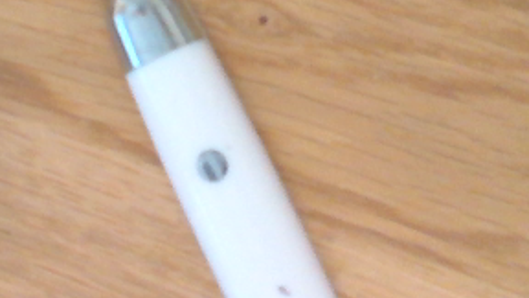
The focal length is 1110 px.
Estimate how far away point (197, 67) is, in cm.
18.5
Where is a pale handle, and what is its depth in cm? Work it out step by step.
Position in the image: (261, 252)
Edges: (210, 263), (301, 219)
Size in the image = √((301 − 210)² + (263 − 219)²) = 101 px
Physical size ≈ 1.7 cm
Distance from the camera = focal length × physical size ÷ size in the image = 1110 × 1.7 ÷ 101 = 18.7 cm
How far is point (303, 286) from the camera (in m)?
0.179
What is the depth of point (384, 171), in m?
0.192
